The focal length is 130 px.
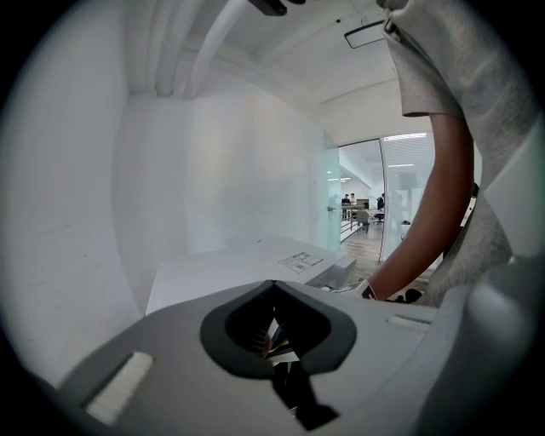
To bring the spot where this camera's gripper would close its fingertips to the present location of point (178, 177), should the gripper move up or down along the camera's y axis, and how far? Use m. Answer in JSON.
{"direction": "up", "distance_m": 0.322}

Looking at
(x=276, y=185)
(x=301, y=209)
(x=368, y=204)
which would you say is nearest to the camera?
(x=276, y=185)

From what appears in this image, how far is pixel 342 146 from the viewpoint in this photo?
2110 millimetres

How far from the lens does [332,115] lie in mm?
2030

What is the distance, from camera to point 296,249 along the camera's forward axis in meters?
0.353

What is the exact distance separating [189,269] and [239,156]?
1015 mm

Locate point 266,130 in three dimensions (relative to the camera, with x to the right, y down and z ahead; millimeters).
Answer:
(-65, -881, 1185)

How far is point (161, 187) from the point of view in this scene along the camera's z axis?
69.6 cm

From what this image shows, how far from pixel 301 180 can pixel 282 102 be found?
1060 mm

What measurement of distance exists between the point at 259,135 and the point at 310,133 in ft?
3.092

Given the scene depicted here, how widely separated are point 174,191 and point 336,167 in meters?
2.424

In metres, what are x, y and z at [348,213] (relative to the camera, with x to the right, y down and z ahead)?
(2.292, -0.081, 3.586)

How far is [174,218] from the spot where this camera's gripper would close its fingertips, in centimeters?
95.2

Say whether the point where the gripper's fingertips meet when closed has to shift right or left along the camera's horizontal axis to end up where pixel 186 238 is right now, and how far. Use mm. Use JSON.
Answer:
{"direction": "left", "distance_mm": 634}

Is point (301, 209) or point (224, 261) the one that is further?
point (301, 209)

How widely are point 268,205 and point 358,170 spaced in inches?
122.71

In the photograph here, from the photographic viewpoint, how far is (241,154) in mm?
1036

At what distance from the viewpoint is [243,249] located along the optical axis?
1.204 ft

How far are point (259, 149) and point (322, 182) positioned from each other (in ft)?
3.678

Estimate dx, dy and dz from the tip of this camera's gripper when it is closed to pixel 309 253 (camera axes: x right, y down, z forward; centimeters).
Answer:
(8.6, 4.3, 20.9)

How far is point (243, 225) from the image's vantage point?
1.091 metres

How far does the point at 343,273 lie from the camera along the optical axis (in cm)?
23.5

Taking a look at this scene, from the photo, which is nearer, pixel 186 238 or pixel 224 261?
pixel 224 261

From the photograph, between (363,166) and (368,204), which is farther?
(368,204)

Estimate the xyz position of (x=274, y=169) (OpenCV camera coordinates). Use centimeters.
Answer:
(1.4, -47.0, 126.4)

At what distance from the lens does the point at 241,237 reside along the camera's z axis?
1.080 metres

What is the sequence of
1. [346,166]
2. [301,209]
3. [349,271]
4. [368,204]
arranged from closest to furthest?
[349,271], [301,209], [346,166], [368,204]
